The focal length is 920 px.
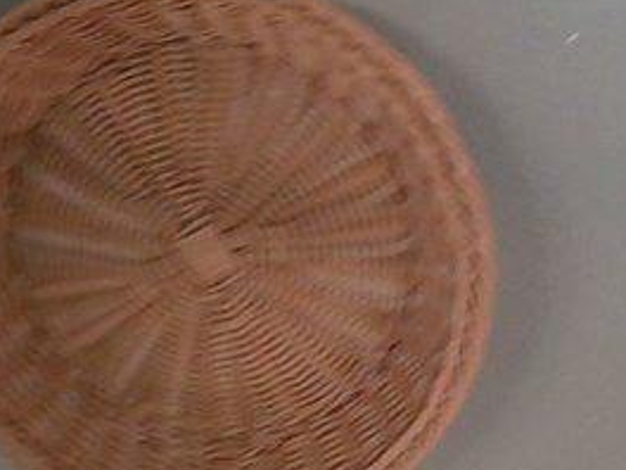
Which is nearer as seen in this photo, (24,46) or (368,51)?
(368,51)

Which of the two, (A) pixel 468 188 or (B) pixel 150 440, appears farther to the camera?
(B) pixel 150 440

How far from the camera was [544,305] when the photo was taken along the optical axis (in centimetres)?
48.0

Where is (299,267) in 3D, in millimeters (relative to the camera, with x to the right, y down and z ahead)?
(-6, 16, 480)

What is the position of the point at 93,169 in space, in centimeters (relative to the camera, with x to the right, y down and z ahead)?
(-11.3, -3.4, 48.6)

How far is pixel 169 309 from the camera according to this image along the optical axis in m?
0.499

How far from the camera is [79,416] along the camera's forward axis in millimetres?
513

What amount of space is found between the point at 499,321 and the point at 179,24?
22.3cm

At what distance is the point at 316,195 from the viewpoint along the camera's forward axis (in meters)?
0.467

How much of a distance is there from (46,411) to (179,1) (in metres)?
0.233

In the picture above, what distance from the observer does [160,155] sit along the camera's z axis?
0.477m

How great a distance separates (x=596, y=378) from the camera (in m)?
0.486

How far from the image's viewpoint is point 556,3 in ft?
1.430

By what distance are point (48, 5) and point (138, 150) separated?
0.087 m

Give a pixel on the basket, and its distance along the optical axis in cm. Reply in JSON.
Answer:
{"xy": [197, 250], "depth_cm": 48.5}

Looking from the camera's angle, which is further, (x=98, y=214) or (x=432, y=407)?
(x=98, y=214)

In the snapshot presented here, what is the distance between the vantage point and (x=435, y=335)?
0.451 meters

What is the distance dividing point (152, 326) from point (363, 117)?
0.164 m
